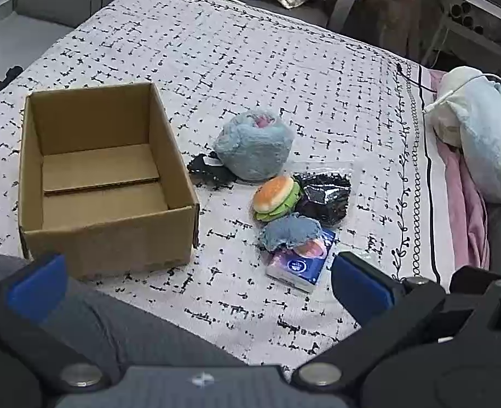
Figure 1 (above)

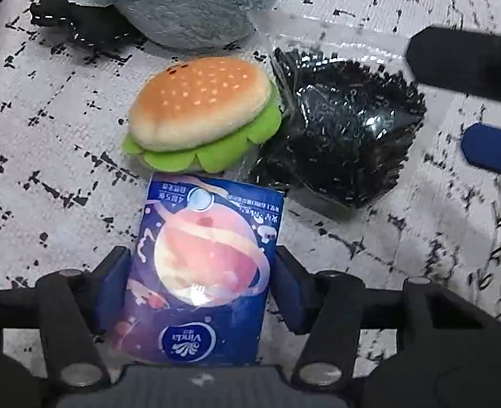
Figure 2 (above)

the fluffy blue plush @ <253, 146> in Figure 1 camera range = 46.3 cm.
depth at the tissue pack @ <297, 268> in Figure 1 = 40.2 cm.
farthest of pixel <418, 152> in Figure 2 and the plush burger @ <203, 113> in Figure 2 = Pixel <418, 152> in Figure 2.
